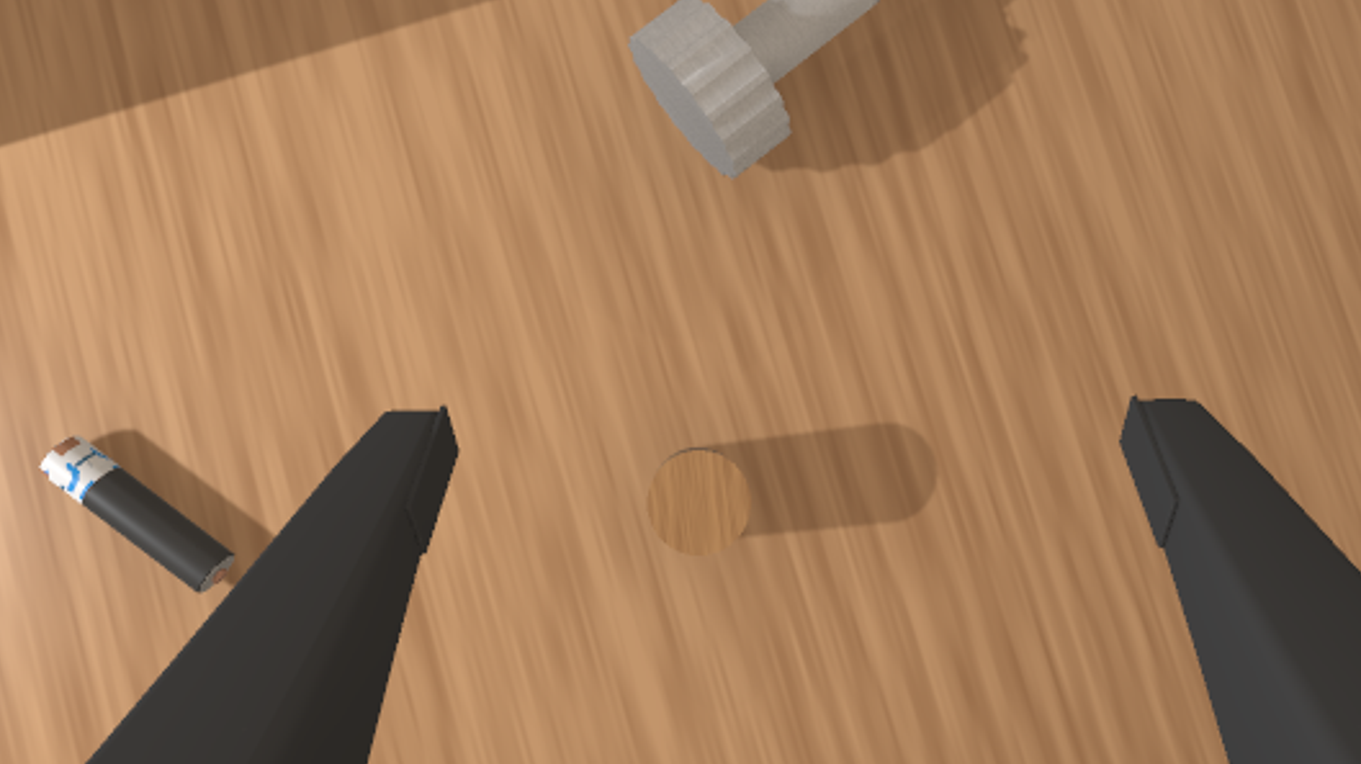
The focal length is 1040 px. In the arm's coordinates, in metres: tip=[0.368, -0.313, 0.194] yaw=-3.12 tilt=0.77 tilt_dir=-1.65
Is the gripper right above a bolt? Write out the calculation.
Bolt: at (819, 3)
Going straight down, the gripper lands at: (732, 421)
Offset right in the picture: about 0.019 m
Offset up in the picture: about 0.091 m
Picture right, in the arm's axes = (cos(yaw), sin(yaw)) = (cos(-3.12), sin(-3.12)) = (-1.000, -0.022)
Picture up, in the arm's axes = (-sin(yaw), cos(yaw)) = (0.022, -1.000)
Move = offset right * picture right + offset up * picture up = 0.019 * (-1.000, -0.022) + 0.091 * (0.022, -1.000) = (-0.017, -0.091) m
Target = tip + move = (0.368, -0.313) + (-0.017, -0.091) = (0.351, -0.404) m
Distance to move = sqrt((-0.017)^2 + (-0.091)^2) = 0.093 m
Lined up (within 0.02 m)? 0.093 >= 0.02, so no
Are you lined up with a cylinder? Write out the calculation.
Cylinder: at (698, 502)
Going straight down, the gripper lands at: (732, 421)
Offset right in the picture: about -0.009 m
Offset up in the picture: about -0.017 m
Picture right, in the arm's axes = (cos(yaw), sin(yaw)) = (cos(-3.12), sin(-3.12)) = (-1.000, -0.022)
Picture up, in the arm's axes = (-sin(yaw), cos(yaw)) = (0.022, -1.000)
Move = offset right * picture right + offset up * picture up = -0.009 * (-1.000, -0.022) + (-0.017) * (0.022, -1.000) = (0.009, 0.017) m
Target = tip + move = (0.368, -0.313) + (0.009, 0.017) = (0.377, -0.296) m
Distance to move = sqrt(0.009^2 + 0.017^2) = 0.019 m
Lined up (within 0.02 m)? 0.019 < 0.02, so yes
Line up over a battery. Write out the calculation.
Battery: at (137, 513)
Going straight down, the gripper lands at: (732, 421)
Offset right in the picture: about -0.129 m
Offset up in the picture: about -0.018 m
Picture right, in the arm's axes = (cos(yaw), sin(yaw)) = (cos(-3.12), sin(-3.12)) = (-1.000, -0.022)
Picture up, in the arm's axes = (-sin(yaw), cos(yaw)) = (0.022, -1.000)
Move = offset right * picture right + offset up * picture up = -0.129 * (-1.000, -0.022) + (-0.018) * (0.022, -1.000) = (0.129, 0.021) m
Target = tip + move = (0.368, -0.313) + (0.129, 0.021) = (0.497, -0.292) m
Distance to move = sqrt(0.129^2 + 0.021^2) = 0.131 m
Lined up already (within 0.02 m)? 0.131 >= 0.02, so no
